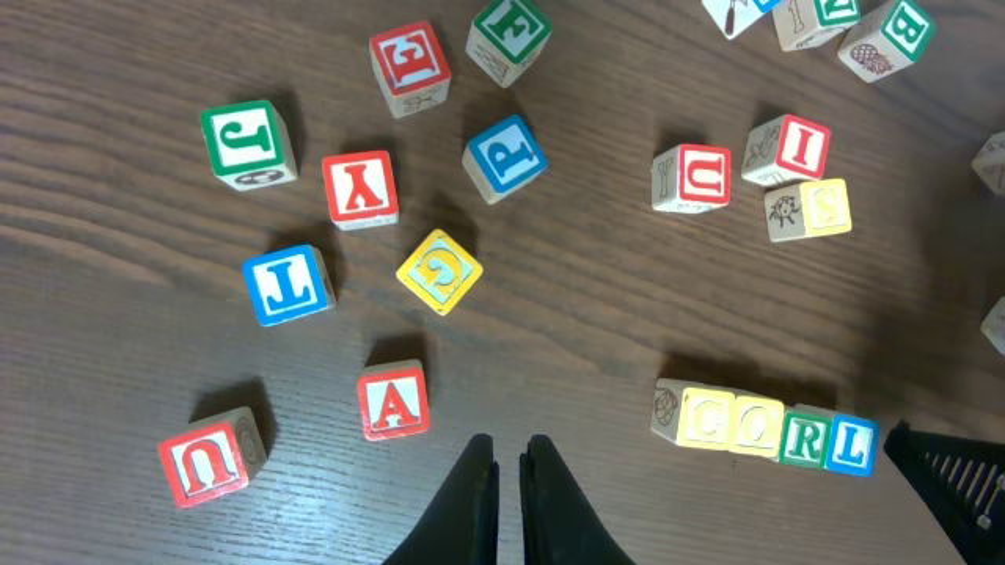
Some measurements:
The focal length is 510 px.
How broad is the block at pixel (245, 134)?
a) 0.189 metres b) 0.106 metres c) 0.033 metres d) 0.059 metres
c
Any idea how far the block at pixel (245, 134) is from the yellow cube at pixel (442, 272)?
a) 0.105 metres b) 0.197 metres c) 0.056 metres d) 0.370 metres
a
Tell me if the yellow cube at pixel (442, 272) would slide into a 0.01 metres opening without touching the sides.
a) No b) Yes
a
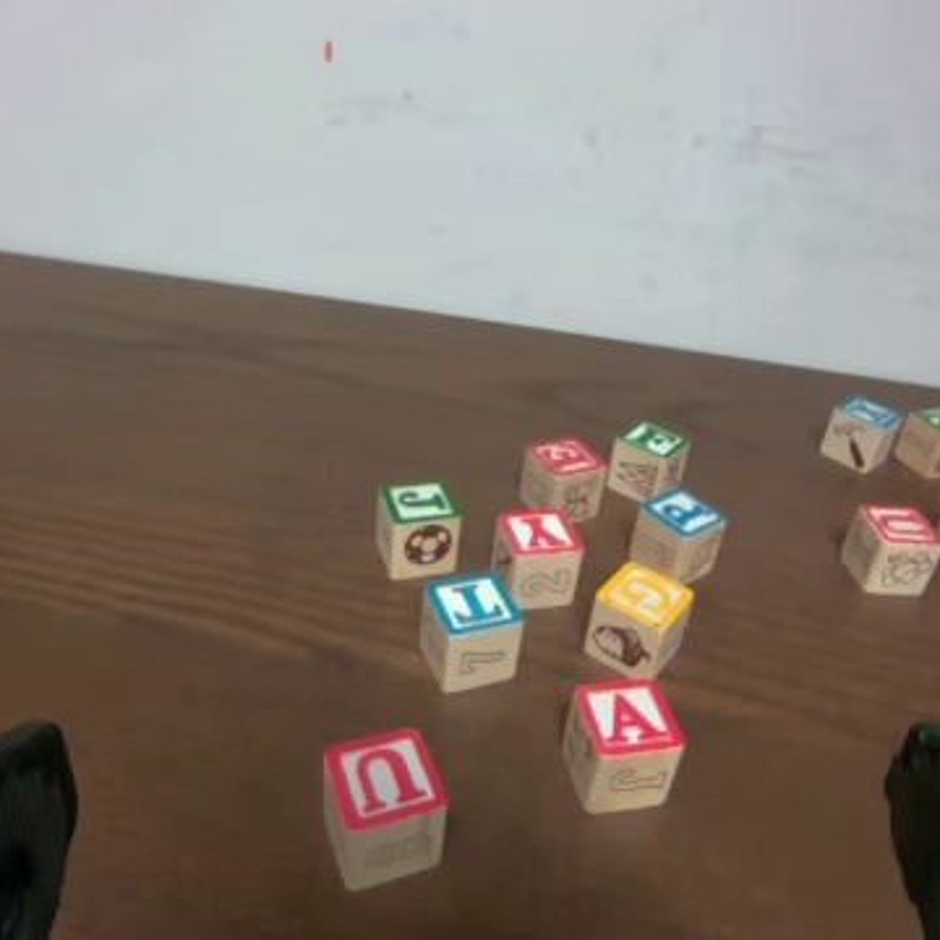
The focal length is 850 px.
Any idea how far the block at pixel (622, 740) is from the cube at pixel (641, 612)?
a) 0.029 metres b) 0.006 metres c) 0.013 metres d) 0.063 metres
d
